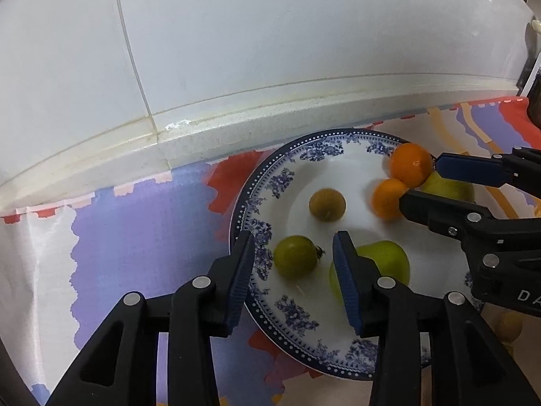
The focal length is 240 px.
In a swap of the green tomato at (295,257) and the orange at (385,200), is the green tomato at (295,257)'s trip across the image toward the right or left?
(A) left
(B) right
(B) right
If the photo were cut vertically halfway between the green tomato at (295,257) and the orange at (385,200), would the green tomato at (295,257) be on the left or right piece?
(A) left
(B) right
(A) left
